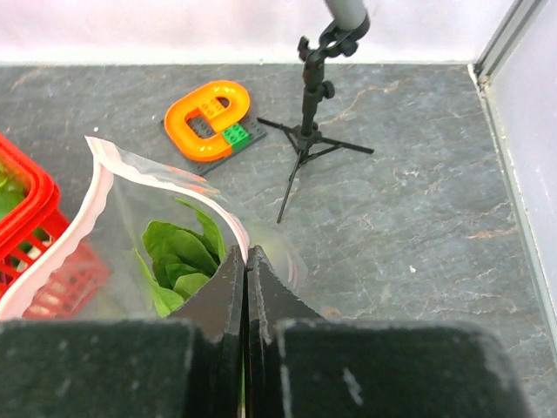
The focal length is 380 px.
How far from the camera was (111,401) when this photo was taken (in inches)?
1.15

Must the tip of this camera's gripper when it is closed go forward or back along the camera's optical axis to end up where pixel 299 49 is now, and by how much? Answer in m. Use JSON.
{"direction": "forward", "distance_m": 0.257}

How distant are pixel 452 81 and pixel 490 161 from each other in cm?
16.3

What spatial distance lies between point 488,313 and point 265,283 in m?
0.476

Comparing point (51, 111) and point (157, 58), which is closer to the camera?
point (51, 111)

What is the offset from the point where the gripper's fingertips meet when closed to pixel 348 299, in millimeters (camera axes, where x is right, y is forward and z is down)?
(101, 339, 98)

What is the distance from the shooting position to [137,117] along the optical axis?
0.619 meters

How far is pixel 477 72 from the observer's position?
0.682 m

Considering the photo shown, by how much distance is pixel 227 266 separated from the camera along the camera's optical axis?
0.380 feet

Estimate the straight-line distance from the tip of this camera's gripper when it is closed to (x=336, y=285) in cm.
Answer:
36.7

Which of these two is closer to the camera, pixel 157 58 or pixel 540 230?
pixel 540 230

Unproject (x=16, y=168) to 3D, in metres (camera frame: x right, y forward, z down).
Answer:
(-0.222, 0.300, -0.034)

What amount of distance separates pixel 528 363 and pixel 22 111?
83.6cm

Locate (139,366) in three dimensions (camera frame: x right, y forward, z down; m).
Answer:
(-0.012, 0.031, 0.013)

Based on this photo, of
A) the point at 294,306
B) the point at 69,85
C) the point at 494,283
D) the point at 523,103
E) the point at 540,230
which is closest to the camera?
the point at 294,306

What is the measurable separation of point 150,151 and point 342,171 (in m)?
0.303

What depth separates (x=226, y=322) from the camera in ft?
0.247

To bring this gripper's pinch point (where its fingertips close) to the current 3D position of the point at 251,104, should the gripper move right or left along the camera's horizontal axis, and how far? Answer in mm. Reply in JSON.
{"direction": "left", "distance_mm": 34}

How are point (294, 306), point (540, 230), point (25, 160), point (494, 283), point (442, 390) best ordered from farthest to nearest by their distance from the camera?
point (540, 230) → point (494, 283) → point (25, 160) → point (294, 306) → point (442, 390)

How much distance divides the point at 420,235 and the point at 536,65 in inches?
12.26

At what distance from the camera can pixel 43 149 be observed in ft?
1.930

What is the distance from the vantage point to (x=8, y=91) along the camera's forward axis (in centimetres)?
64.5

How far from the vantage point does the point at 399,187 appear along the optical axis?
561 mm

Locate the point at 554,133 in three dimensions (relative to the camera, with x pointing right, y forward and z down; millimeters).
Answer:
(374, 538, -102)

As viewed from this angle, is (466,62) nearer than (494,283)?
No

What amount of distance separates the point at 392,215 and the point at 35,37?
700mm

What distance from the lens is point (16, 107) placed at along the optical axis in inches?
24.73
